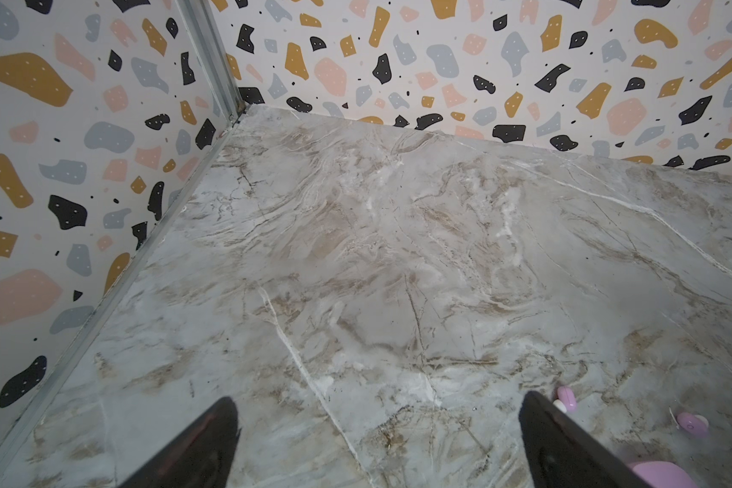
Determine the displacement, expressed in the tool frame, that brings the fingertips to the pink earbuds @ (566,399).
right: 0.192 metres / down: 0.164 metres / forward: 0.130 metres

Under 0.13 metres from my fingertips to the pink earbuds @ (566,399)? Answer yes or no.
no

